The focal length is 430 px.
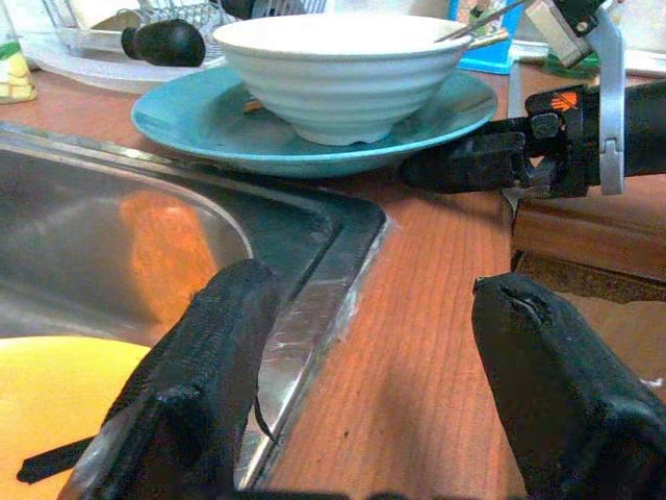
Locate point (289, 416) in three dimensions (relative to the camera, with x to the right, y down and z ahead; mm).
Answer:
(-15, 52, 134)

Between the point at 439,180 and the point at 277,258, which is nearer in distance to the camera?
the point at 277,258

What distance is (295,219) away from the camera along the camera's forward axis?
224 millimetres

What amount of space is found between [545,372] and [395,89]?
184 millimetres

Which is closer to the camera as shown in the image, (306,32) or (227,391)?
(227,391)

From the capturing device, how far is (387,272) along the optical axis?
201 millimetres

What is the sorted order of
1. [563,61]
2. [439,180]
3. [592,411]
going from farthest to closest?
[439,180] → [563,61] → [592,411]

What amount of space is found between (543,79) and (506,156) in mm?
413

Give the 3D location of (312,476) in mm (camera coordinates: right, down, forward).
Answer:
(-7, 66, 124)

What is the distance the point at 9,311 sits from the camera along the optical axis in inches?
13.58

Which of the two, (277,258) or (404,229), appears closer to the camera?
(277,258)

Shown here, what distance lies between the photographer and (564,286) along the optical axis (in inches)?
12.26

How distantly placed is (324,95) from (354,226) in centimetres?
7.3

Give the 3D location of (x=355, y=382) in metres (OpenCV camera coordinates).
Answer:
(0.007, 0.047, 0.150)

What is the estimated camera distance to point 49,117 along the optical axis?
0.342 meters

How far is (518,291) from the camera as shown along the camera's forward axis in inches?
3.31

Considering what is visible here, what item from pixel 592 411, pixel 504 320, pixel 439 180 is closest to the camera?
pixel 592 411

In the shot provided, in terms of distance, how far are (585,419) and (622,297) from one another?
0.297 metres

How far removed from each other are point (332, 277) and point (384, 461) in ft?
0.261

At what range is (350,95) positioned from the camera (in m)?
0.221

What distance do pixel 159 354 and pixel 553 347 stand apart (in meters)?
0.064

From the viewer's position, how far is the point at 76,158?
272 mm

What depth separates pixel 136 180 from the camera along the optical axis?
258 mm
